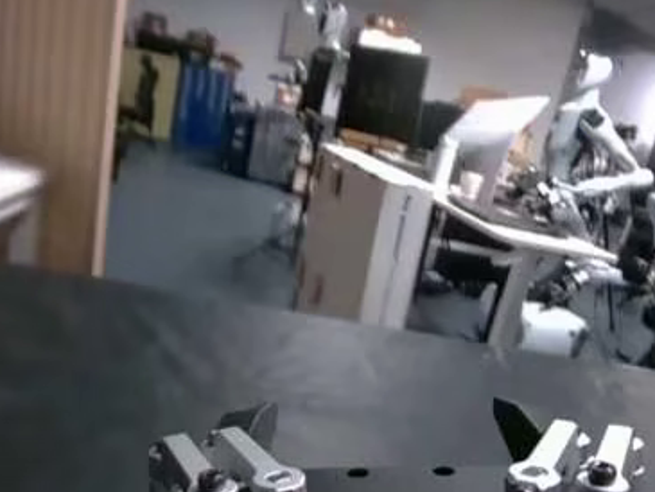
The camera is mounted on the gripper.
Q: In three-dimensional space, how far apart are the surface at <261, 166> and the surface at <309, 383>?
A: 5.90 metres
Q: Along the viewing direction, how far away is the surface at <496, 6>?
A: 6.65 metres
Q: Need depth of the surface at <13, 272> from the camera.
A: 0.57 metres
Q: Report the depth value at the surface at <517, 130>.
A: 2.40 metres
